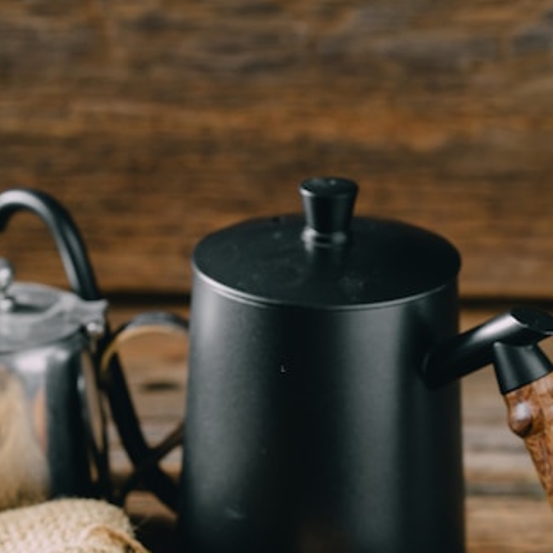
In real life, the kettle lid at 326,256 is about 9.1 centimetres long.
The distance from the kettle lid at 326,256 to the black kettle body at 323,410 is 5.5 centimetres.
